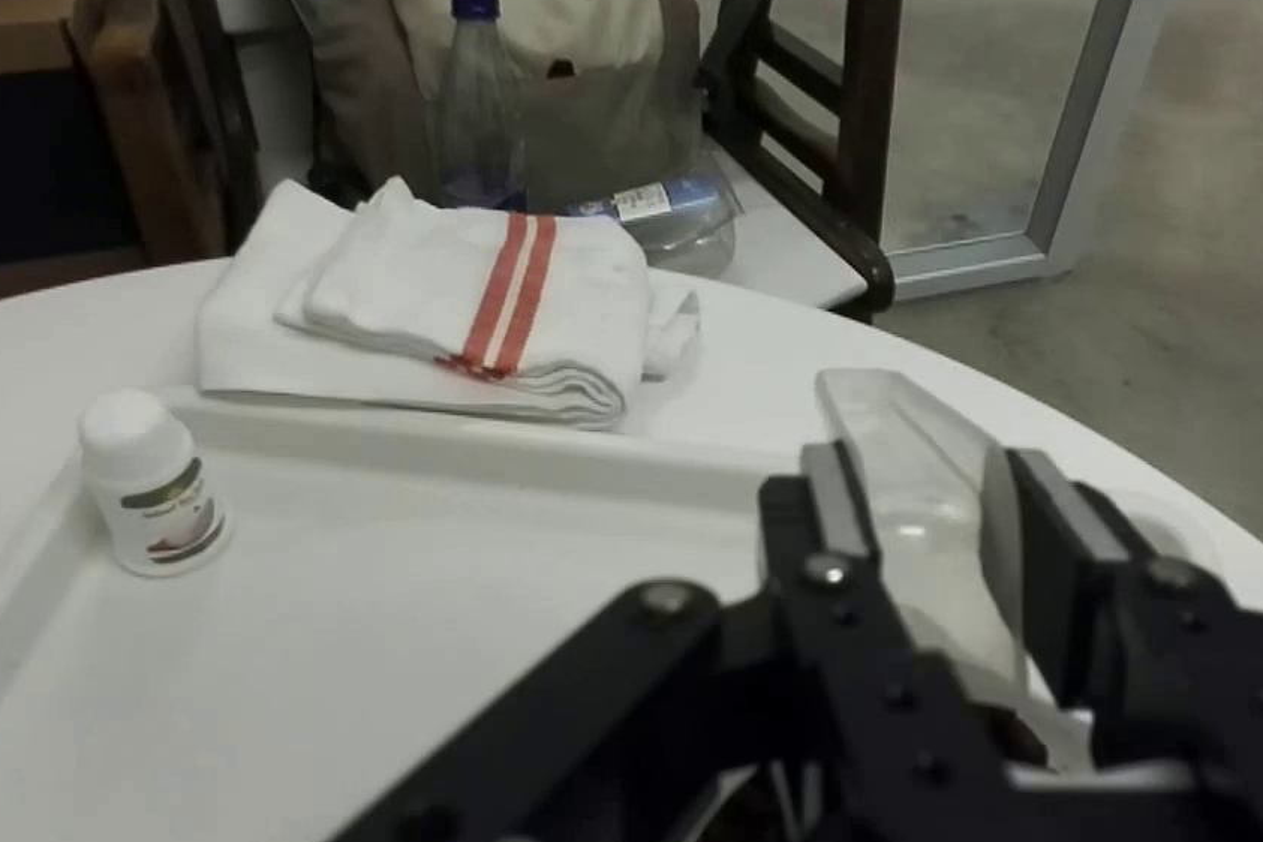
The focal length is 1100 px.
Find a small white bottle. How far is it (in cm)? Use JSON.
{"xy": [164, 511], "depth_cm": 42.0}
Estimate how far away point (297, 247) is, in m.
0.52
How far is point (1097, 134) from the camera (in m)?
1.72
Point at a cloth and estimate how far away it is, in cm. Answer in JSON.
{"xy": [264, 357], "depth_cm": 47.5}
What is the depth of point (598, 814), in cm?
10.1
